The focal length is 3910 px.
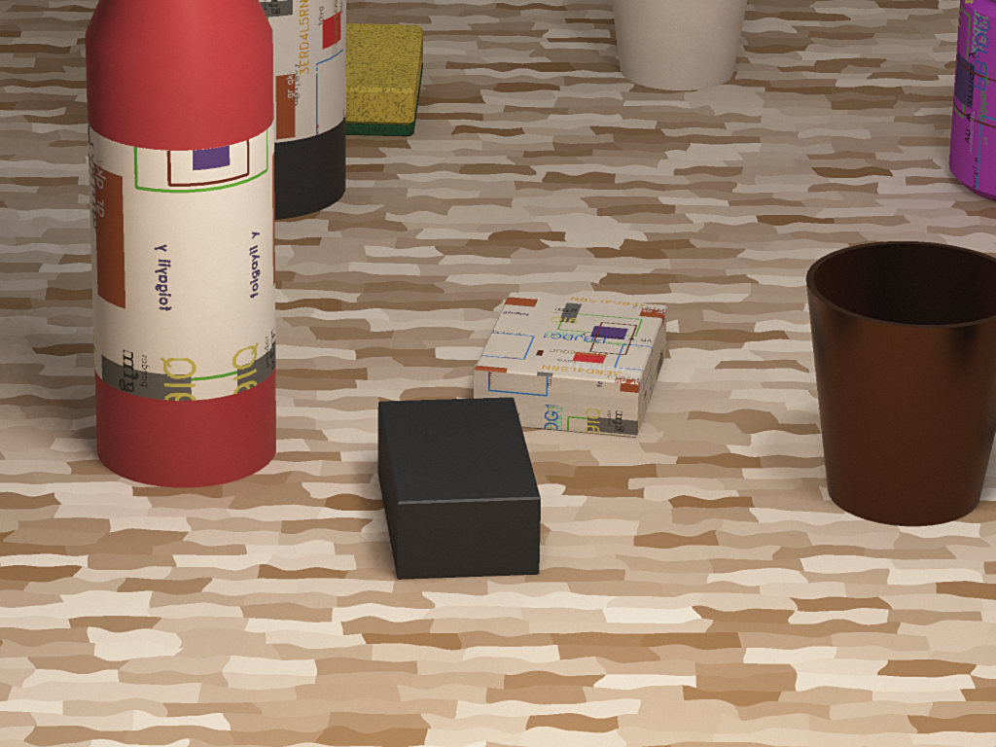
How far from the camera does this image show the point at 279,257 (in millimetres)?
1852

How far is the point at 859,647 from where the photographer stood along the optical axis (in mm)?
1508

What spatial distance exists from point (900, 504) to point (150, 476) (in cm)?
31.0

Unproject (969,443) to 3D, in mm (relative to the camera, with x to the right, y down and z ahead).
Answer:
(192, 28, 1589)

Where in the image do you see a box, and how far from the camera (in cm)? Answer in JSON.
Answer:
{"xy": [458, 488], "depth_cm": 155.0}

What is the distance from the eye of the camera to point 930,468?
158.8 cm

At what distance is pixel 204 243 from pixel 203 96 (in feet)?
0.207

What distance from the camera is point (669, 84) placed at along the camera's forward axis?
2.067 m

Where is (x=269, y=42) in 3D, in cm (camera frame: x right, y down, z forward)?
(-9.2, -13.3, 157.6)

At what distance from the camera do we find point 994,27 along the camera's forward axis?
6.207 feet

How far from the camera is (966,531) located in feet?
5.249

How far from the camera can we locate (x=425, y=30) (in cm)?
214.8

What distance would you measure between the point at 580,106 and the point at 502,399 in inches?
17.51

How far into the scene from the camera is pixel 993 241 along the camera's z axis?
1.884m

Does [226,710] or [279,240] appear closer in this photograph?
[226,710]

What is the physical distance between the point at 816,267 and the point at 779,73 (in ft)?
1.652

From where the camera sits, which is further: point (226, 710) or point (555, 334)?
point (555, 334)

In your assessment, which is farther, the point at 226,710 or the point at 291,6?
the point at 291,6
